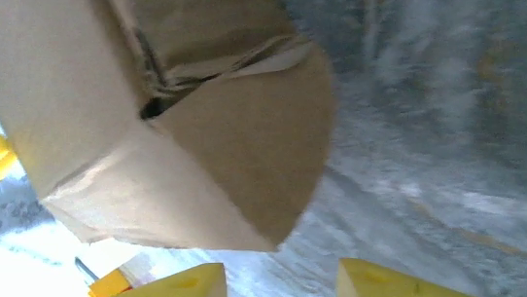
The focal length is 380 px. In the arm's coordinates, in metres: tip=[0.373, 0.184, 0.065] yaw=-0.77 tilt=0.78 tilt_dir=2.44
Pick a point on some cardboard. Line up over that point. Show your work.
Cardboard: pixel (221, 172)
Where the gripper would land: (384, 191)
Error right in the picture ~ -0.019 m
Error up in the picture ~ 0.024 m
Picture right, in the arm's axes = (cos(yaw), sin(yaw)) = (cos(-0.77), sin(-0.77)) = (0.718, -0.696)
Picture up, in the arm's axes = (-sin(yaw), cos(yaw)) = (0.696, 0.718)
Move = error right * picture right + error up * picture up = -0.019 * (0.718, -0.696) + 0.024 * (0.696, 0.718) = (0.003, 0.030) m
Goal = tip + move = (0.373, 0.184) + (0.003, 0.030) = (0.376, 0.214) m
Length of the move = sqrt(0.003**2 + 0.030**2) = 0.030 m
Lined up before moving (within 0.02 m)? 0.030 >= 0.02, so no
